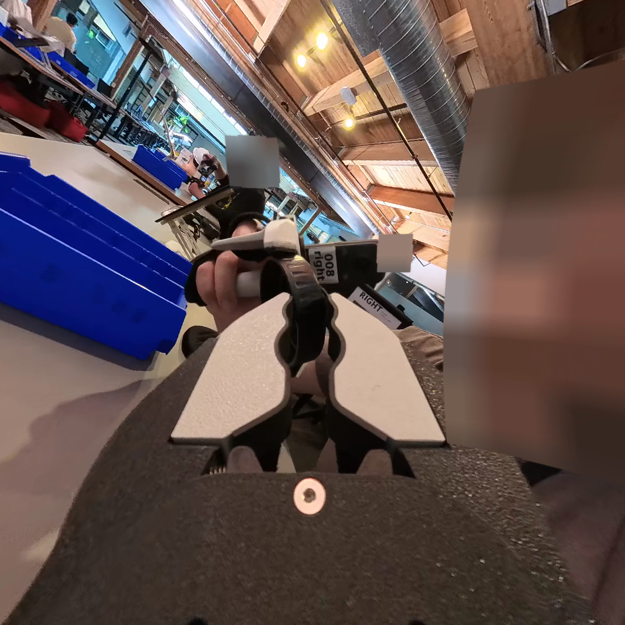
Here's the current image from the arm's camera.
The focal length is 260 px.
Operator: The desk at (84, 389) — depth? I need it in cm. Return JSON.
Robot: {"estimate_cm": 27.7}
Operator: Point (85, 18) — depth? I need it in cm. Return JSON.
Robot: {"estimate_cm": 443.8}
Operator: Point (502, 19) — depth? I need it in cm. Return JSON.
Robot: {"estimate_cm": 171.7}
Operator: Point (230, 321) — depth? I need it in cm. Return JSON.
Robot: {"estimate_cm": 26.1}
